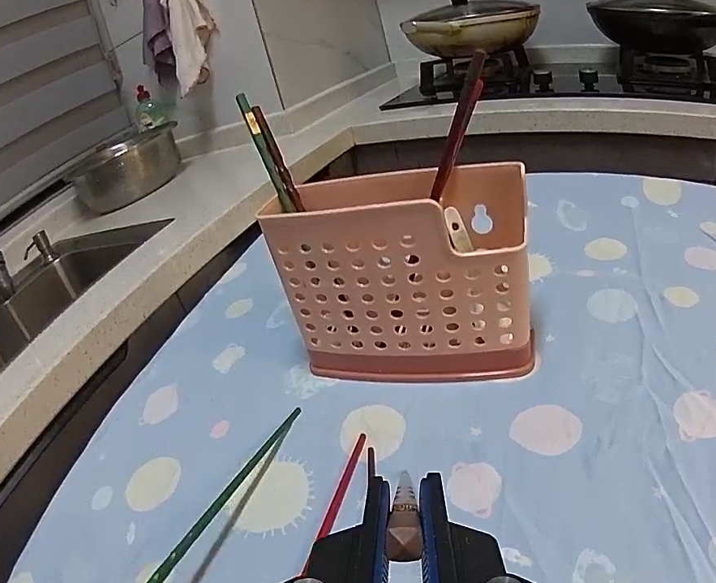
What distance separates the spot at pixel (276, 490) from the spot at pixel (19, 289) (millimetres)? approx. 771 millimeters
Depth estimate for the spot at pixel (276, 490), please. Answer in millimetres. approx. 324 millimeters
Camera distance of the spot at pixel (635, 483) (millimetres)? approx. 251 millimeters
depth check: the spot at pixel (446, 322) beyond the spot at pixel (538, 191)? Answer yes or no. no
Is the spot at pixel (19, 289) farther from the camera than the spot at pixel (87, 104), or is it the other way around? the spot at pixel (87, 104)
